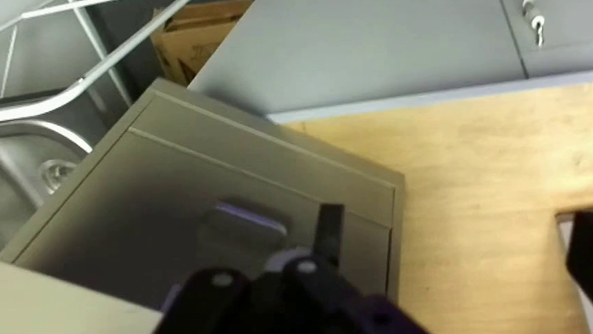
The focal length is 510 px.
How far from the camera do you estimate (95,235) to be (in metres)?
0.447

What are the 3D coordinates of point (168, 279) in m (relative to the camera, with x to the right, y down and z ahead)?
(-0.107, 0.097, 0.445)

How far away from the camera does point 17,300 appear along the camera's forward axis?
1.028 ft

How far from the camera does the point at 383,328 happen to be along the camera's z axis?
0.089 meters

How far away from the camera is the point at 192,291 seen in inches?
4.34

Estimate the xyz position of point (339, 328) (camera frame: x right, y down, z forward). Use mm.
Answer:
(8, 29, 91)

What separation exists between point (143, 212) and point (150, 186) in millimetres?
33

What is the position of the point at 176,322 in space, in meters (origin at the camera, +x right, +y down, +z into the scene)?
(-0.023, 0.030, 0.101)

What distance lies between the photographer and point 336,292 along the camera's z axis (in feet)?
0.353

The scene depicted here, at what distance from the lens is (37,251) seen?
41.8 cm

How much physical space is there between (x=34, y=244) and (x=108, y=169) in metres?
0.101

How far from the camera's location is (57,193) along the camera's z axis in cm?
46.2

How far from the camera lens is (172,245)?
0.468 m

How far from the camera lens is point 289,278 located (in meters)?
0.115
